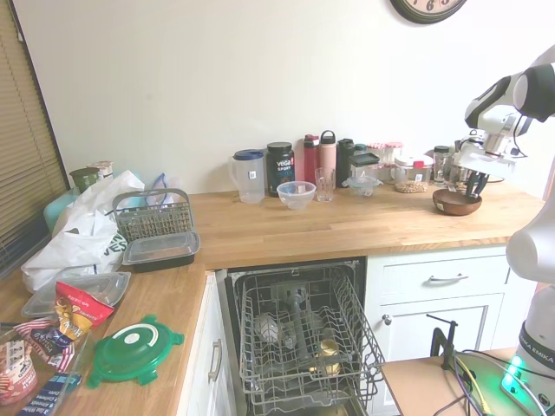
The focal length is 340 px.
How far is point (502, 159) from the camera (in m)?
1.147
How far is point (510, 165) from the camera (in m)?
1.149
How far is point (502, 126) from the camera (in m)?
1.024
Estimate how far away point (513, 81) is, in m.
0.857
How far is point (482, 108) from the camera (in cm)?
98.0
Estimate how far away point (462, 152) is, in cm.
114.8
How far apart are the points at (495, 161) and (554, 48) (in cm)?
49.5
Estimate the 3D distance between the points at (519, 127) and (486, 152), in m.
0.142
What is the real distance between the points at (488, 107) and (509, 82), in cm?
10.2
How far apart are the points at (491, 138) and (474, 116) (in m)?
0.139
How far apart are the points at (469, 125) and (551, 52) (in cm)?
35.9
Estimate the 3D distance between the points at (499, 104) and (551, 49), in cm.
20.7
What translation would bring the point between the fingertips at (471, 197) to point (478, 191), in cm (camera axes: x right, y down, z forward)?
1.4, -2.0, -1.9
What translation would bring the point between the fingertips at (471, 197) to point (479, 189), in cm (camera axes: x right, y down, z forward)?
1.5, -2.6, -2.0
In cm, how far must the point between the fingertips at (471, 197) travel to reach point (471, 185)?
4.3
